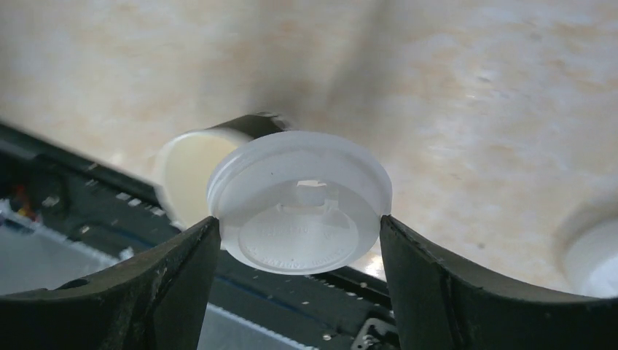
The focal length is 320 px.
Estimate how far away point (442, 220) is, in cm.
29.8
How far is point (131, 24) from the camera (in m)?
0.291
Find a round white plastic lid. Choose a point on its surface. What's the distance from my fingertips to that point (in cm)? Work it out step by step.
Where the fingertips would meet: at (300, 220), depth ≈ 14.9 cm
Round white plastic lid: at (299, 195), depth ≈ 13.5 cm
Ahead = object depth - fingertip depth = 13.5 - 14.9 = -1.4 cm
Right of the fingertips ≈ 0.0 cm
Down from the fingertips ≈ -1.3 cm
Straight-line distance = sqrt(ahead^2 + right^2 + down^2) = sqrt((-1.4)^2 + 0.0^2 + (-1.3)^2) = 1.9 cm
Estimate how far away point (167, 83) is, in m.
0.308
